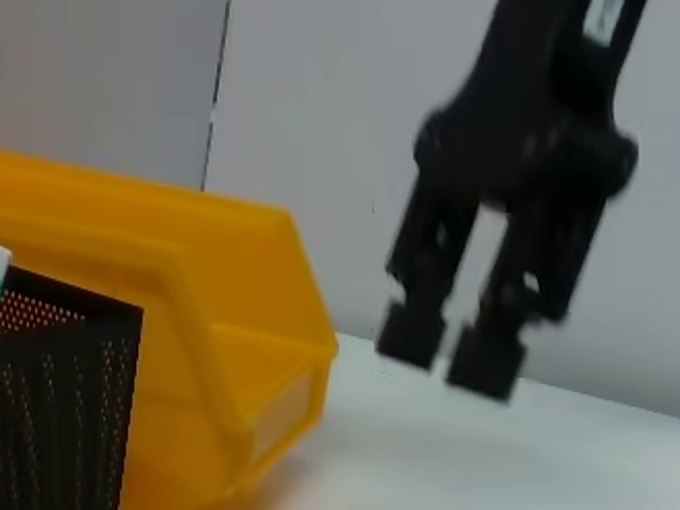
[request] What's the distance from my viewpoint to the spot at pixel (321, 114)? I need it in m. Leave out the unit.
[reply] 0.888
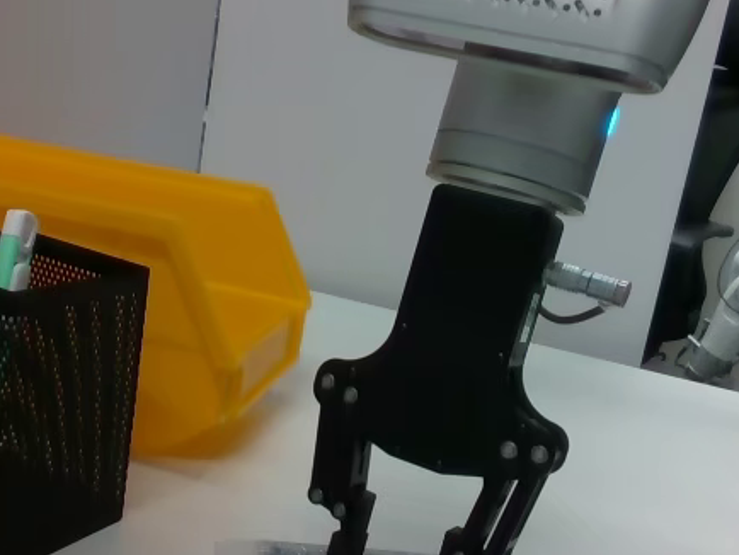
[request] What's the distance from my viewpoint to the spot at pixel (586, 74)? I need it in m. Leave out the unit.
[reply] 0.278
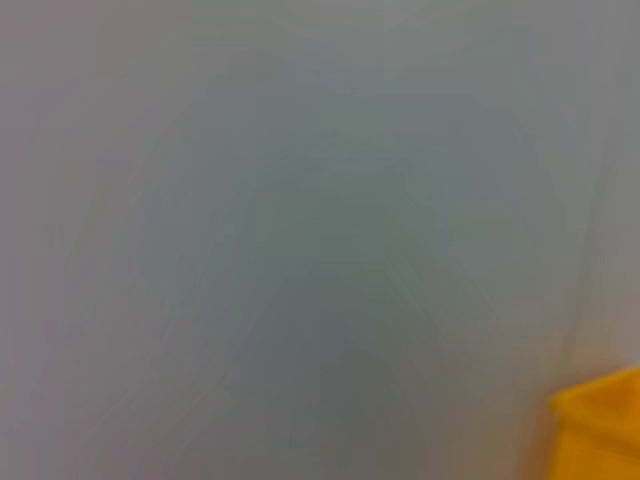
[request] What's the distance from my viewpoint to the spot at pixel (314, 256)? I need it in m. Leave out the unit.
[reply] 0.309
